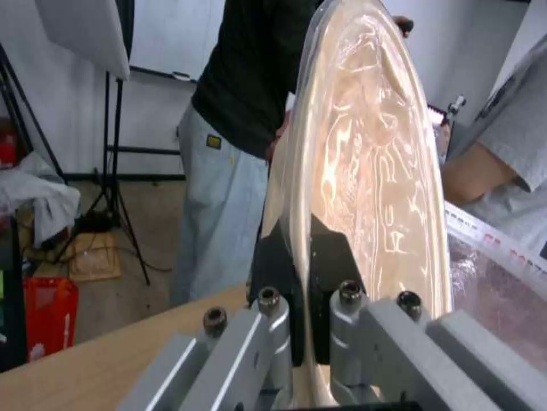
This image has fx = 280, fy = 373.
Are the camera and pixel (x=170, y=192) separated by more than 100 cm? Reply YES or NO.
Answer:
YES
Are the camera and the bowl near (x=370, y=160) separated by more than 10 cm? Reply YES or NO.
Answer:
YES
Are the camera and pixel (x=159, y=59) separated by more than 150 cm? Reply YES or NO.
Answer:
YES
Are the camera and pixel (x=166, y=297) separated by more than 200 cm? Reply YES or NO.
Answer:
NO
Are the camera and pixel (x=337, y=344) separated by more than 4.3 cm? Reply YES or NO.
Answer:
YES
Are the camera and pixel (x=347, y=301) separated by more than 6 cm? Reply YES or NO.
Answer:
YES
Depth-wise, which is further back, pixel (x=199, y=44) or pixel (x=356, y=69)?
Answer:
pixel (x=199, y=44)
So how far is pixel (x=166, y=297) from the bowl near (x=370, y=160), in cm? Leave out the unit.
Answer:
169.5
